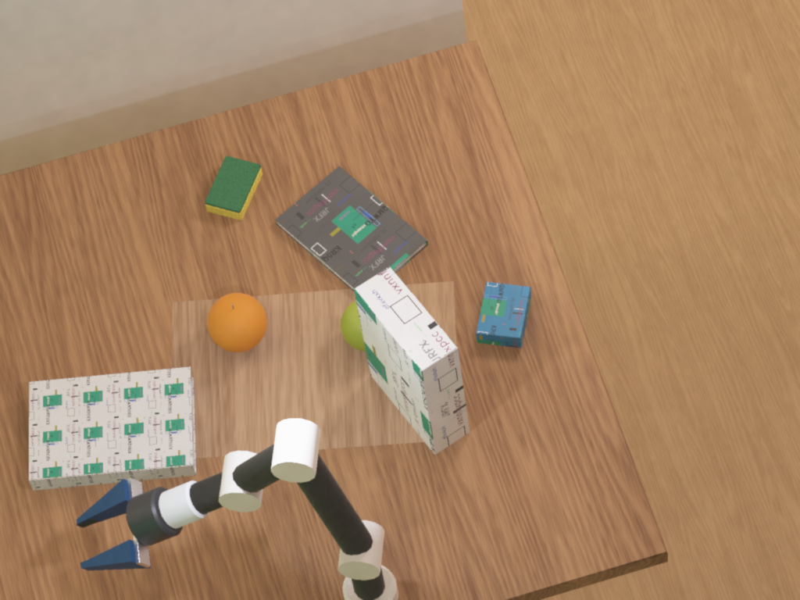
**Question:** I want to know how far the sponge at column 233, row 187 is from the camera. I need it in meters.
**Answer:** 4.45 m.

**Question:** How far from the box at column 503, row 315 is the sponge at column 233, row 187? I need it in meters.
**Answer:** 0.45 m.

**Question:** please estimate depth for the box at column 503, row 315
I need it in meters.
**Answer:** 4.30 m.

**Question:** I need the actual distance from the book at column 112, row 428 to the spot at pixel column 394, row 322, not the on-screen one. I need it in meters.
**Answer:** 0.46 m.

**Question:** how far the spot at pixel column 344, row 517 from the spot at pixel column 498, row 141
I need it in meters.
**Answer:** 0.81 m.

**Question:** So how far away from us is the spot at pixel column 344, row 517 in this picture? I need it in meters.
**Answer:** 3.89 m.

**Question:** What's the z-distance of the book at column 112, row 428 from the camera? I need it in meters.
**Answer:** 4.26 m.

